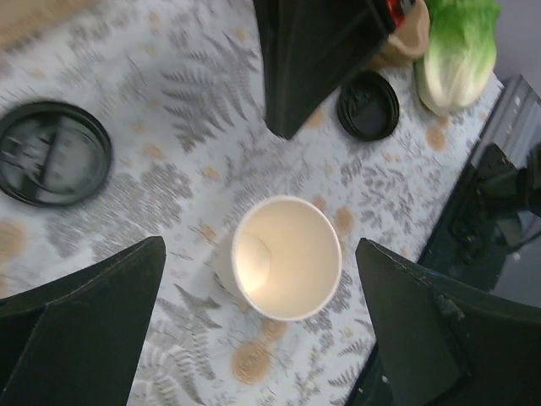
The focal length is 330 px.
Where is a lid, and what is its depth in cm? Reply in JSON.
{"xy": [55, 145], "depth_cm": 29.0}
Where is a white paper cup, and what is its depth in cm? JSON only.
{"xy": [284, 270], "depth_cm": 31.3}
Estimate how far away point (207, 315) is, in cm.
31.3
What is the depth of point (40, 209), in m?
0.28
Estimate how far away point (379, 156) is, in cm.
44.1
